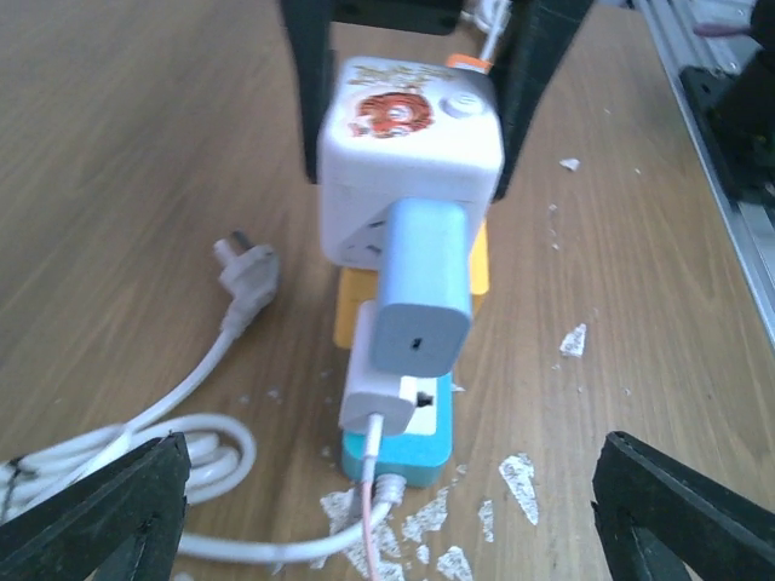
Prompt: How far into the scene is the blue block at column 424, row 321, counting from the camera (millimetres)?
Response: 132 mm

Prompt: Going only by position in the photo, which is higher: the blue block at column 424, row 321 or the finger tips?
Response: the blue block at column 424, row 321

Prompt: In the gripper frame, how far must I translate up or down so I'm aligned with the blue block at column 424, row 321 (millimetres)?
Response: 9 mm up

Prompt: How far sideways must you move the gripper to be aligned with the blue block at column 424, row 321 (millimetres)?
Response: 10 mm right

